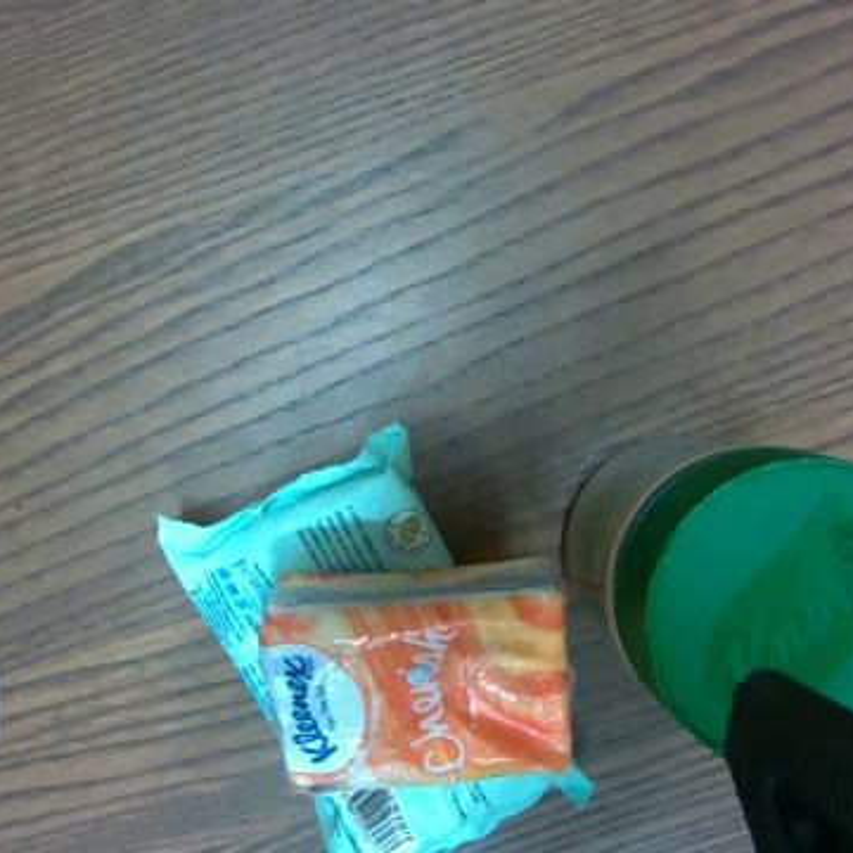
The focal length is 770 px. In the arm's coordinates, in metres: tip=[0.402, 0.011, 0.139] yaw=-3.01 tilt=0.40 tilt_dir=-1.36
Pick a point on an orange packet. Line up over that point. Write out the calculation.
Orange packet: at (411, 659)
Where the gripper would land: (381, 541)
Offset right in the image ≈ 0.008 m
Offset up in the image ≈ -0.025 m
Image right, in the arm's axes = (cos(yaw), sin(yaw)) = (cos(-3.01), sin(-3.01)) = (-0.991, -0.131)
Image up, in the arm's axes = (-sin(yaw), cos(yaw)) = (0.131, -0.991)
Move = offset right · image right + offset up · image up = 0.008 · (-0.991, -0.131) + (-0.025) · (0.131, -0.991) = (-0.011, 0.024) m
New position = tip + move = (0.402, 0.011) + (-0.011, 0.024) = (0.391, 0.035) m
Length of the move = √((-0.011)² + 0.024²) = 0.026 m
Lined up before the move (within 0.02 m)? 0.026 ≥ 0.02, so no
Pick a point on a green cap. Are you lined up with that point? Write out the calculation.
Green cap: at (811, 579)
Where the gripper would land: (381, 541)
Offset right in the image ≈ 0.087 m
Offset up in the image ≈ 0.003 m
Image right, in the arm's axes = (cos(yaw), sin(yaw)) = (cos(-3.01), sin(-3.01)) = (-0.991, -0.131)
Image up, in the arm's axes = (-sin(yaw), cos(yaw)) = (0.131, -0.991)
Move = offset right · image right + offset up · image up = 0.087 · (-0.991, -0.131) + 0.003 · (0.131, -0.991) = (-0.086, -0.014) m
New position = tip + move = (0.402, 0.011) + (-0.086, -0.014) = (0.316, -0.003) m
Length of the move = √((-0.086)² + (-0.014)²) = 0.087 m
Lined up (within 0.02 m)? 0.087 ≥ 0.02, so no
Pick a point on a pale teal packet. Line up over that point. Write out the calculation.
Pale teal packet: at (342, 522)
Where the gripper would land: (381, 541)
Offset right in the image ≈ -0.010 m
Offset up in the image ≈ 0.005 m
Image right, in the arm's axes = (cos(yaw), sin(yaw)) = (cos(-3.01), sin(-3.01)) = (-0.991, -0.131)
Image up, in the arm's axes = (-sin(yaw), cos(yaw)) = (0.131, -0.991)
Move = offset right · image right + offset up · image up = -0.010 · (-0.991, -0.131) + 0.005 · (0.131, -0.991) = (0.011, -0.004) m
New position = tip + move = (0.402, 0.011) + (0.011, -0.004) = (0.413, 0.007) m
Length of the move = √(0.011² + (-0.004)²) = 0.012 m
Lined up before the move (within 0.02 m)? 0.012 < 0.02, so yes
